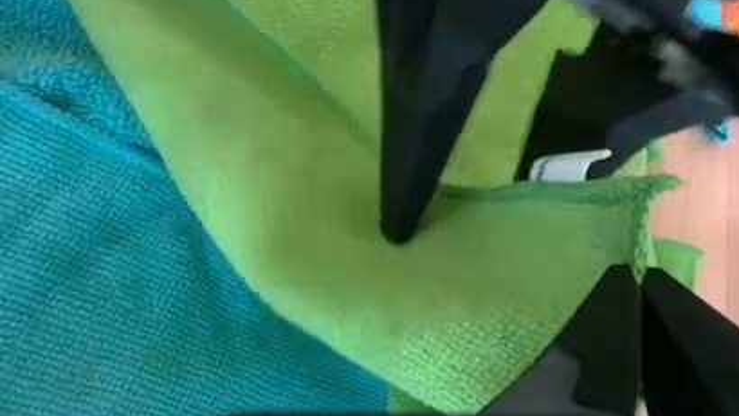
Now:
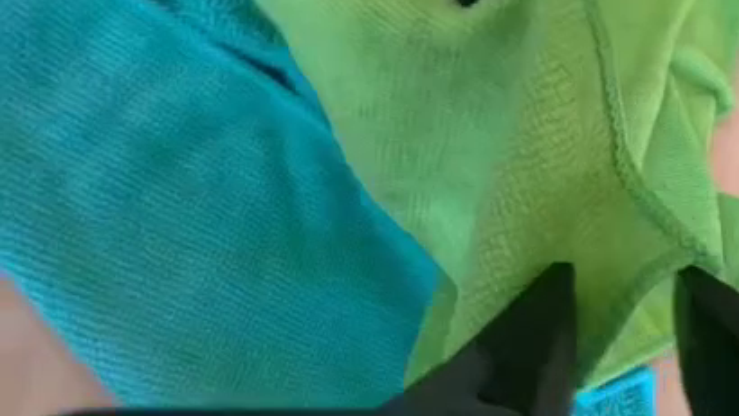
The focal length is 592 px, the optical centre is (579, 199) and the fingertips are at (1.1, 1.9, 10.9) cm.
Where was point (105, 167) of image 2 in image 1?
[7, 283]
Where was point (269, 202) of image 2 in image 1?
[191, 299]
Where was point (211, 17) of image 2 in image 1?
[121, 119]
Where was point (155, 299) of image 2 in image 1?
out of view
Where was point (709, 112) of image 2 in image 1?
[639, 161]
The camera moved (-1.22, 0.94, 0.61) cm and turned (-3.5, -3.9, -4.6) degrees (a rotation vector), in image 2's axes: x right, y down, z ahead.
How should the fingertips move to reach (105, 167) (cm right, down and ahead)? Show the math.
In image 1: (7, 283)
Lens distortion: small
Without the rotation = (7, 283) rotated by (3.5, 3.9, 4.6) degrees = (79, 201)
Parallax in y = 201 - 167 = 34 px
Pixels from centre = 201 - 199 = 2 px
Depth = (focal length · move down - pixels from centre · move ahead) / parallax = (592 · 0.94 - 2 · 0.61) / 34 = (556.48 - 1.22) / 34 = 555.26 / 34 = 16.3 cm
Right of the camera ≈ -13.3 cm
Down from the camera ≈ -0.9 cm
Offset = (right, down, depth) - fingertips = (-13.3, -0.9, 16.3) - (1.1, 1.9, 10.9) = (-14.4, -2.8, 5.4) cm
If I closed now, would that point be between the fingertips? no
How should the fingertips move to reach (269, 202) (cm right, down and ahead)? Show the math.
In image 1: (191, 299)
Lens distortion: small
Without the rotation = (191, 299) rotated by (3.5, 3.9, 4.6) degrees = (244, 231)
Parallax in y = 231 - 202 = 29 px
Pixels from centre = 231 - 199 = 32 px
Depth = (focal length · move down - pixels from centre · move ahead) / parallax = (592 · 0.94 - 32 · 0.61) / 29 = (556.48 - 19.52) / 29 = 536.96 / 29 = 18.5 cm
Right of the camera = (x - centre x) · depth / focal length = (269 - 579) · 18.5 / 592 = -9.7 cm
Down from the camera = (y - centre y) · depth / focal length = (202 - 199) · 18.5 / 592 = 0.1 cm
Offset = (right, down, depth) - fingertips = (-9.7, 0.1, 18.5) - (1.1, 1.9, 10.9) = (-10.8, -1.8, 7.6) cm
If I closed now, would that point be between the fingertips? no
